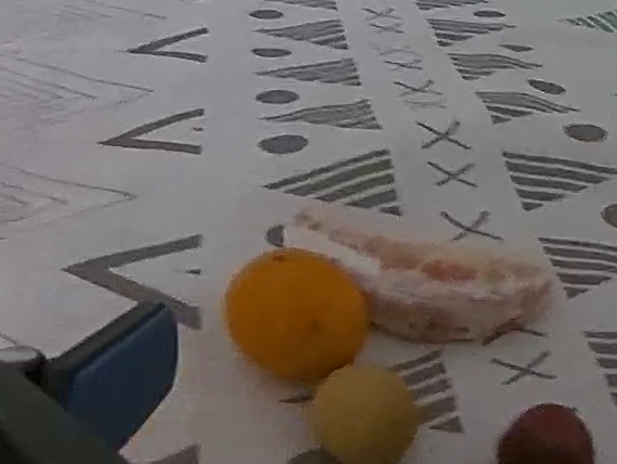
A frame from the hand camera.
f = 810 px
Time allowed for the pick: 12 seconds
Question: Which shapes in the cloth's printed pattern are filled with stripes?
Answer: The triangles

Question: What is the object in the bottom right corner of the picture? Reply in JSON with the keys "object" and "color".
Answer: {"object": "round fruit-like item", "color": "dark red"}

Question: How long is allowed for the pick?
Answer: 12 seconds

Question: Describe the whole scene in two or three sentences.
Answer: Several fruit-like items rest on a white cloth printed with grey geometric shapes. There is an orange one, a yellowish one, a dark red one and a long, pale pinkish piece. Part of a dark gripper with a blue pad shows at the lower left.

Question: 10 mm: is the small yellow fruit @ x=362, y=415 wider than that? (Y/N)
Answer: Y.

